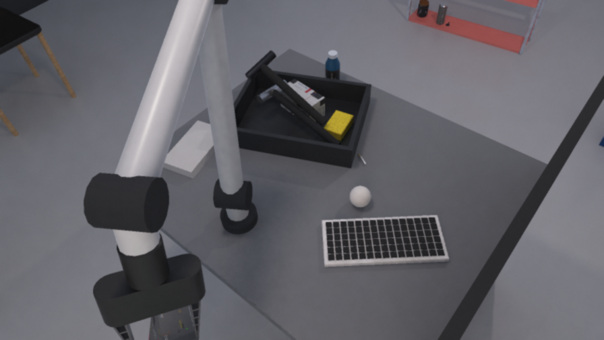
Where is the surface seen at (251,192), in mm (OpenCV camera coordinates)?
(-128, 57, 1120)

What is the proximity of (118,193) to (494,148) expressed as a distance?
3.631 feet

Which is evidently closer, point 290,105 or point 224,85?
point 224,85

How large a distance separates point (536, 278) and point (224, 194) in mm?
1359

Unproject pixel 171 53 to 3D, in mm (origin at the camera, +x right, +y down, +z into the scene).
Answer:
(-200, -178, 680)

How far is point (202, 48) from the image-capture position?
2.800ft

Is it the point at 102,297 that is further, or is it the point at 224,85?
the point at 224,85

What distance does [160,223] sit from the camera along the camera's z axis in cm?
59.3

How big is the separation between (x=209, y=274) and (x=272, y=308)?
0.878 meters

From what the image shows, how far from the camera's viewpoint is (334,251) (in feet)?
3.594

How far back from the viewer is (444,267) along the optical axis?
3.510 ft

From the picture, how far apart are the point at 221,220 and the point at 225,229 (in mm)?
27

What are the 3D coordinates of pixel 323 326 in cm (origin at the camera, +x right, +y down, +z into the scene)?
(4.7, 34.9, 98.9)

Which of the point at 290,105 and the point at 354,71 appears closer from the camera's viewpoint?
the point at 290,105

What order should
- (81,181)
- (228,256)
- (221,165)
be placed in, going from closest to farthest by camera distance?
(221,165) → (228,256) → (81,181)

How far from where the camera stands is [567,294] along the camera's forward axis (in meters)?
1.708

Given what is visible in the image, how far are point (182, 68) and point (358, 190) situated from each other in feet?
2.048

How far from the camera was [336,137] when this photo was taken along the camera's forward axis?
4.425 feet

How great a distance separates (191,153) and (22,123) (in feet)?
5.720

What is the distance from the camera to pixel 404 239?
1106mm

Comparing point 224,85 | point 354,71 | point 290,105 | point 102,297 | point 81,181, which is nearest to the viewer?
point 102,297

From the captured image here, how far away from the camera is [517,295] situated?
171.6 centimetres

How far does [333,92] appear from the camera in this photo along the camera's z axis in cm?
146.8
